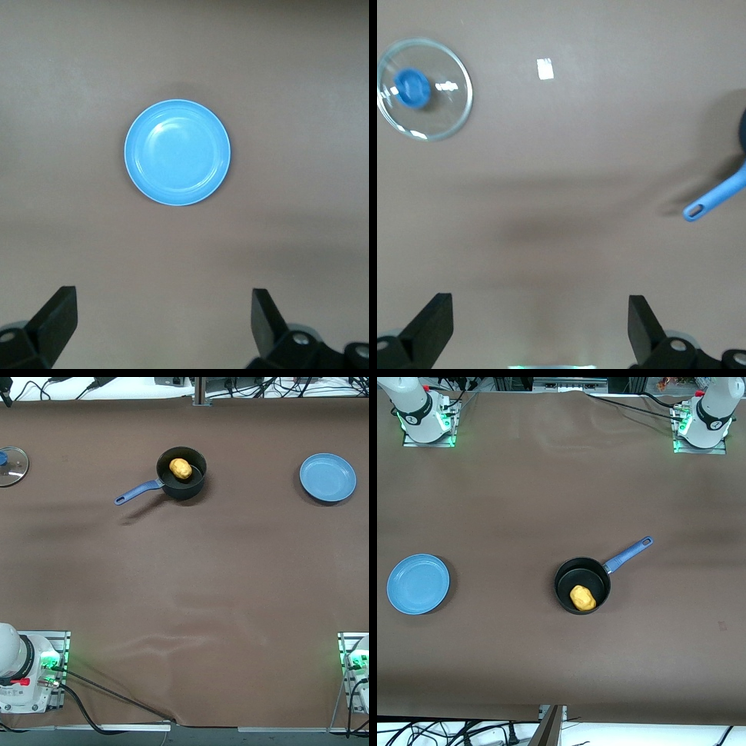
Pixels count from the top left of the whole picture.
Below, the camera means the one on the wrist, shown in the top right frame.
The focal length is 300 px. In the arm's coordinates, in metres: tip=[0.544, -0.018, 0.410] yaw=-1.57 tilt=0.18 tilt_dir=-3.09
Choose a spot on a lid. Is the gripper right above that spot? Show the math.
Lid: pixel (422, 88)
Where the gripper would land: (553, 163)
Offset right in the picture ≈ -0.208 m
Offset up in the picture ≈ 0.136 m
Picture right, in the arm's axes = (cos(yaw), sin(yaw)) = (cos(-1.57), sin(-1.57)) = (0.001, -1.000)
Picture up, in the arm's axes = (-sin(yaw), cos(yaw)) = (1.000, 0.001)
Move = offset right * picture right + offset up * picture up = -0.208 * (0.001, -1.000) + 0.136 * (1.000, 0.001) = (0.136, 0.208) m
Goal = tip + move = (0.544, -0.018) + (0.136, 0.208) = (0.680, 0.190) m
Length of the move = sqrt(0.136^2 + 0.208^2) = 0.249 m
Lined up (within 0.02 m)? 0.249 >= 0.02, so no
